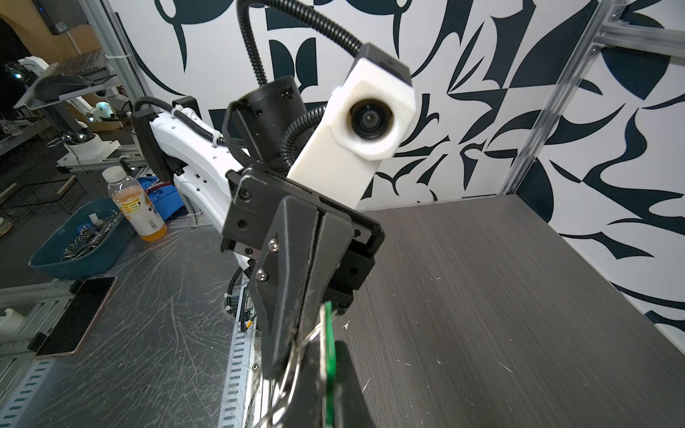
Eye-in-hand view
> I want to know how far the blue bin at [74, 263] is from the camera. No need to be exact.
535 millimetres
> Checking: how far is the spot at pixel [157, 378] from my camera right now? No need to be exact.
433 millimetres
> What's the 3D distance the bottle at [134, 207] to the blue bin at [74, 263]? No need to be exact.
159 millimetres
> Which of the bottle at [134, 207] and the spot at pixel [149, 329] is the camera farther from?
the bottle at [134, 207]
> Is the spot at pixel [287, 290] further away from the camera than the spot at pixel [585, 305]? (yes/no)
no
